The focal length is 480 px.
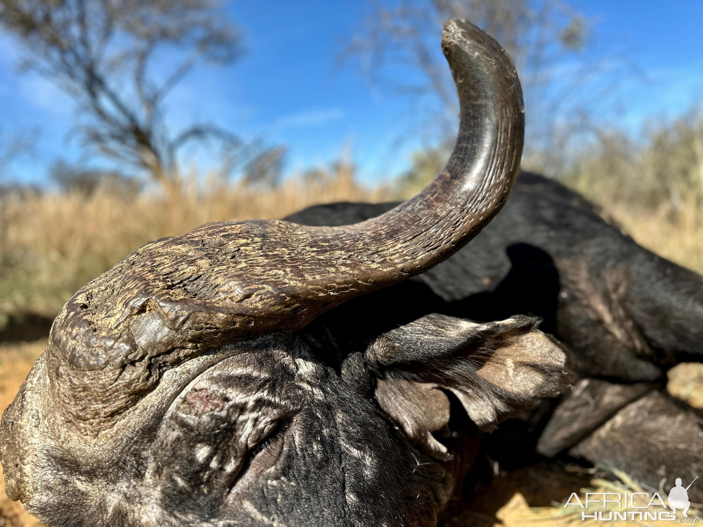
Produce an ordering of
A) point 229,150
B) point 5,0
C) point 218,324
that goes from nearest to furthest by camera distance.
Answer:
1. point 218,324
2. point 229,150
3. point 5,0

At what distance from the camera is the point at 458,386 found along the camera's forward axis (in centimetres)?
166

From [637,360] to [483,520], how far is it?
1.13 m

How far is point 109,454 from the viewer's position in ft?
4.09

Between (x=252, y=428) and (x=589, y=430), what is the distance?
207 centimetres

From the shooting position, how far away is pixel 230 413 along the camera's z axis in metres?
1.23

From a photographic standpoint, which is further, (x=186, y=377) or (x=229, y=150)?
(x=229, y=150)

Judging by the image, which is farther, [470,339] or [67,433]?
[470,339]

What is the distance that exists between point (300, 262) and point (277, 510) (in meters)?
0.64

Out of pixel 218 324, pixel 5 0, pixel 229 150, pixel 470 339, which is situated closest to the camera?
pixel 218 324

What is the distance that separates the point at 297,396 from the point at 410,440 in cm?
50

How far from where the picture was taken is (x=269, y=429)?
129 cm

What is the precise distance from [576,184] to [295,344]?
12.4 m

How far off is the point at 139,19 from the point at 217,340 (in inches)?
737

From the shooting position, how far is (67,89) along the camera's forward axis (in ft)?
54.9

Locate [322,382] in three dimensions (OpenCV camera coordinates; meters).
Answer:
(-0.09, 0.36, 1.45)

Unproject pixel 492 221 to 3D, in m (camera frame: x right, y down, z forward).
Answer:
(0.82, -0.24, 2.83)

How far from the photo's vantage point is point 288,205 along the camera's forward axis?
23.8 ft

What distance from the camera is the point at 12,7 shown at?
46.4ft

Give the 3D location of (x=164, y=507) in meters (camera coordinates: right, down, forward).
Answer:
(-0.47, 0.61, 1.22)

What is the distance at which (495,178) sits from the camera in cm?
146

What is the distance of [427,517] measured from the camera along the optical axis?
1.62 metres
